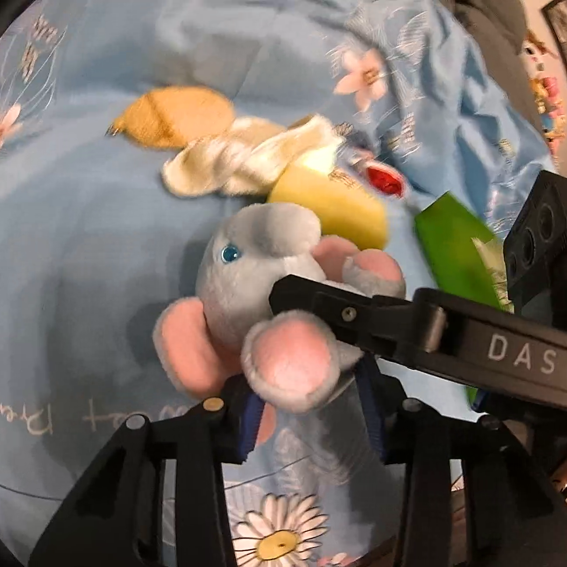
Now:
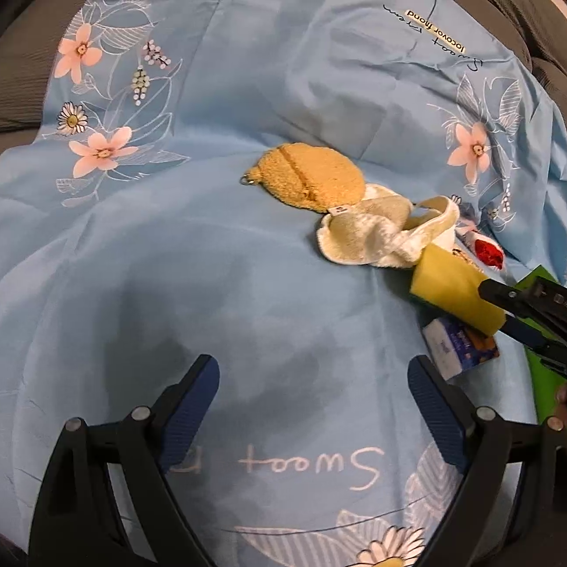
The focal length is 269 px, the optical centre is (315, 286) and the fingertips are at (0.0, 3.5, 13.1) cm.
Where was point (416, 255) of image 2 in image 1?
[271, 175]
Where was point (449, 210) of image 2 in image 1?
[310, 125]
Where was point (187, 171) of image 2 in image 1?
[58, 134]
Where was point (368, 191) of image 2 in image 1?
[238, 123]
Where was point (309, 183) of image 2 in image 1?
[166, 121]
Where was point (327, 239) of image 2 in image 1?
[178, 172]
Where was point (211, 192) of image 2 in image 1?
[75, 148]
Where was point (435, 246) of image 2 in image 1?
[302, 166]
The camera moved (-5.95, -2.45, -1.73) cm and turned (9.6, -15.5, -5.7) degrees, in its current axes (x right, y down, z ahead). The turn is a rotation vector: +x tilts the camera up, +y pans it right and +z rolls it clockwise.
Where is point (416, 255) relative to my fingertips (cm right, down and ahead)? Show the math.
Same point in image 1: (271, 175)
Lens distortion: too large to triangulate
Depth by eye ≈ 21.7 cm
Right of the camera ≈ 8.6 cm
Down from the camera ≈ -2.6 cm
From the fingertips = (right, down, depth) - fingertips = (8.6, -2.6, 21.7) - (0.0, 3.5, 13.1) = (8.6, -6.1, 8.6) cm
Is that point where the fingertips would close? no
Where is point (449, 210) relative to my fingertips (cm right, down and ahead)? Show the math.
Same point in image 1: (310, 125)
Lens distortion: too large to triangulate
Depth by eye ≈ 21.1 cm
Right of the camera ≈ 11.8 cm
Down from the camera ≈ -6.7 cm
From the fingertips = (right, down, depth) - fingertips = (11.8, -6.7, 21.1) - (0.0, 3.5, 13.1) = (11.8, -10.2, 8.0) cm
Is that point where the fingertips would close? no
